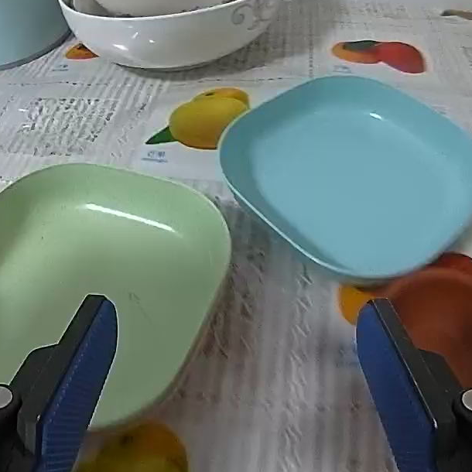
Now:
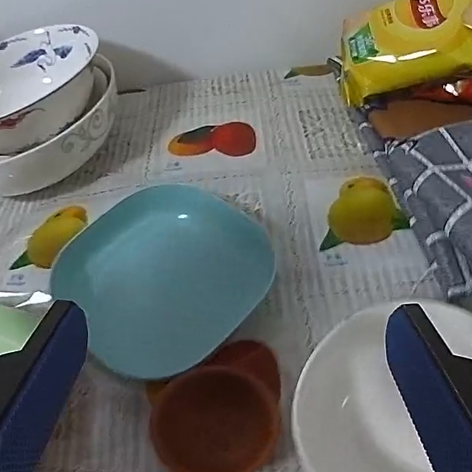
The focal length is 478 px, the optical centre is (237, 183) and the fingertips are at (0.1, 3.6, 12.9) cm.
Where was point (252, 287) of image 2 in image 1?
[465, 195]
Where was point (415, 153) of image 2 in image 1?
out of view
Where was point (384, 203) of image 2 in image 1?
out of view
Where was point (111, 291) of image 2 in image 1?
[289, 179]
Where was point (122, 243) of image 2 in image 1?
[298, 131]
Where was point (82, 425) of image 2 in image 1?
[244, 341]
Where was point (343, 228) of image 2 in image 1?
out of view
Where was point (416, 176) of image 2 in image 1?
out of view
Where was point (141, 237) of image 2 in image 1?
[322, 128]
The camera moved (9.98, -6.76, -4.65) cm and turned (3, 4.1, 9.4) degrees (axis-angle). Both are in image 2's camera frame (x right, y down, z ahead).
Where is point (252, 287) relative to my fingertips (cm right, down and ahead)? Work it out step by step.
Same point in image 1: (465, 195)
Lens distortion: too large to triangulate
Depth by eye ≈ 31.2 cm
Right of the camera = (x − centre x) × depth ÷ focal length = (252 − 237) × 31.2 ÷ 478 = 1.0 cm
Down from the camera = (y − centre y) × depth ÷ focal length = (287 − 183) × 31.2 ÷ 478 = 6.8 cm
From the fingertips = (right, down, depth) − fingertips = (1.0, 6.8, 31.2) − (0.1, 3.6, 12.9) = (0.9, 3.2, 18.3) cm
Between the fingers? no
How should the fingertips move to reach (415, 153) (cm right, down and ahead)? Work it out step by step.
Same point in image 1: out of view, so can't triangulate
Depth by eye ≈ 34.0 cm
Right of the camera ≈ 13.3 cm
Down from the camera ≈ -2.3 cm
From the fingertips = (right, down, depth) − fingertips = (13.3, -2.3, 34.0) − (0.1, 3.6, 12.9) = (13.2, -5.9, 21.1) cm
Between the fingers? no
